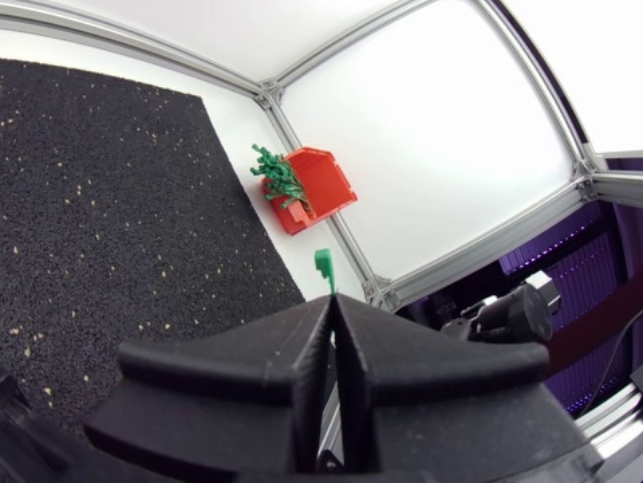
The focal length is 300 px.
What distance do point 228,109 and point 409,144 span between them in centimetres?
49.4

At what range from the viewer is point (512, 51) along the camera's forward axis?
62.9cm

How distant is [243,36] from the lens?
576 mm

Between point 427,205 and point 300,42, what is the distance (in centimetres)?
58.9

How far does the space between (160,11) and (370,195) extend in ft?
2.334

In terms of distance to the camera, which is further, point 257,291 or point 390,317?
point 257,291

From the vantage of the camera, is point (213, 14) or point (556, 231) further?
point (556, 231)

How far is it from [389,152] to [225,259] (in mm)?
592

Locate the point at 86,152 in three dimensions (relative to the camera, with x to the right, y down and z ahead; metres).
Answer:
(-0.265, -0.093, 0.255)

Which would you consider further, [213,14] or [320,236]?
[320,236]

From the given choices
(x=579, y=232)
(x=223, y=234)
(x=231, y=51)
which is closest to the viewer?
(x=223, y=234)

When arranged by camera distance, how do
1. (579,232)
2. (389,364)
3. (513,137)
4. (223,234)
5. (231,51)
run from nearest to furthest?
(389,364) < (223,234) < (231,51) < (513,137) < (579,232)

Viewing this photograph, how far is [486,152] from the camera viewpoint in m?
0.735

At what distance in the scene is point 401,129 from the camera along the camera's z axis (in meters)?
0.792

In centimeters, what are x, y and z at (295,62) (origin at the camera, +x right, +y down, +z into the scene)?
(-8.3, -53.4, 79.7)

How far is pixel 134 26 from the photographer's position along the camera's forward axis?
362mm

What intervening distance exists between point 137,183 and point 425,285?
75.8cm

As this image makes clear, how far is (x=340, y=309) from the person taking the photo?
0.091 meters

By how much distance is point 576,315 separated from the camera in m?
2.123

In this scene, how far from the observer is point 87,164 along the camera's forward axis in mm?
253

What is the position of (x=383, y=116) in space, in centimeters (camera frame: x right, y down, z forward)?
(17.6, -35.4, 79.7)

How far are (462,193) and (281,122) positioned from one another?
570 mm

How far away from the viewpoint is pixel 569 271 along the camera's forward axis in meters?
2.095
